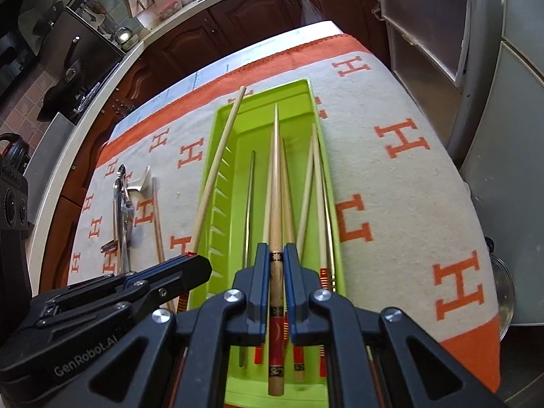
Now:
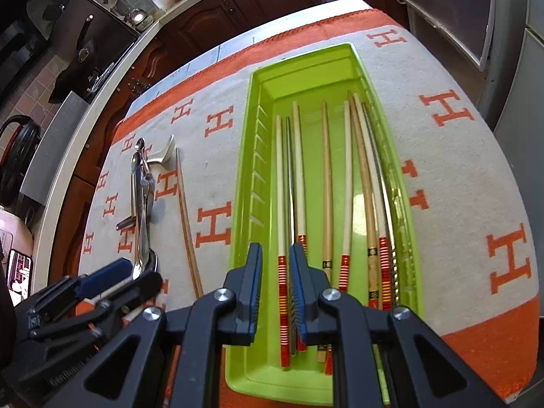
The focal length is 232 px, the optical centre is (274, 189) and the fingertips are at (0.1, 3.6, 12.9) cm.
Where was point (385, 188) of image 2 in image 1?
[329, 223]
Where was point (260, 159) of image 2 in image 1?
[220, 195]
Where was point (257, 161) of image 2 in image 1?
[217, 197]
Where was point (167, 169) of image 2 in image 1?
[144, 197]
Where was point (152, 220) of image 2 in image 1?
[132, 245]
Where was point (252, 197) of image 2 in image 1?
[211, 230]
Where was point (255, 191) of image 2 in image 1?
[214, 225]
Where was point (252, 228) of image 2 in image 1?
[211, 258]
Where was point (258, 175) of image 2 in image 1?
[218, 210]
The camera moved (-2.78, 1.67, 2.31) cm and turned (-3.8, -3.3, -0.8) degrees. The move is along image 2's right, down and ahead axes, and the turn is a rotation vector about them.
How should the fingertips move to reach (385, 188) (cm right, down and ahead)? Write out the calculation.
Match in image 1: (329, 223)
Lens distortion: too large to triangulate
Depth ~ 16.4 cm
Right of the camera ~ 8.5 cm
Down from the camera ~ -0.1 cm
Offset = (right, down, depth) - fingertips = (8.5, -0.1, 16.4) - (0.1, 3.6, 12.9) = (8.4, -3.7, 3.5) cm
Between the fingers? no
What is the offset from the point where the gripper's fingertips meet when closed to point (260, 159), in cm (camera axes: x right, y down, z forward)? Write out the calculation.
Match in image 1: (220, 195)
Lens distortion: small
Without the rotation = (220, 195) rotated by (3.8, 3.3, 0.8) degrees = (234, 179)
Disparity in x = 234 - 260 = -26 px
Pixels from centre = 234 - 274 = -40 px
Depth = (focal length * move right - pixels from centre * move ahead) / disparity = (232 * (-2.78) - (-40) * 2.31) / (-26) = (-644.96 - (-92.4)) / (-26) = -552.56 / (-26) = 21.3 cm
Right of the camera = (x - centre x) * depth / focal length = (260 - 274) * 21.3 / 232 = -1.3 cm
Down from the camera = (y - centre y) * depth / focal length = (159 - 189) * 21.3 / 232 = -2.8 cm
Offset = (right, down, depth) - fingertips = (-1.3, -2.8, 21.3) - (0.1, 3.6, 12.9) = (-1.4, -6.4, 8.4) cm
Between the fingers? no
